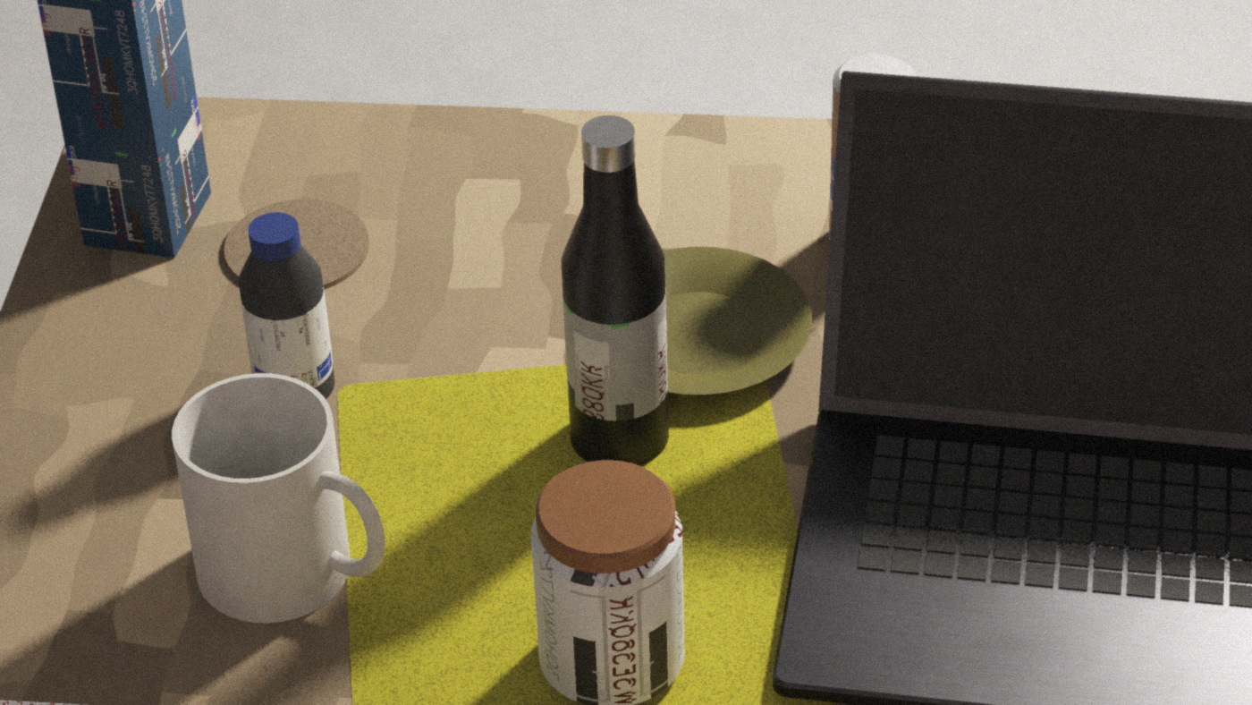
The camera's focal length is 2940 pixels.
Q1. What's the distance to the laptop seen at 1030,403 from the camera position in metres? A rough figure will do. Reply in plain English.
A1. About 1.8 meters from the camera.

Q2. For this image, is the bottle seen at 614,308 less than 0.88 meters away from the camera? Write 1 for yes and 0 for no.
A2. 0

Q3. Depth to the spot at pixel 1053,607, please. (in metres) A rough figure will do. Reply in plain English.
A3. About 1.7 meters.

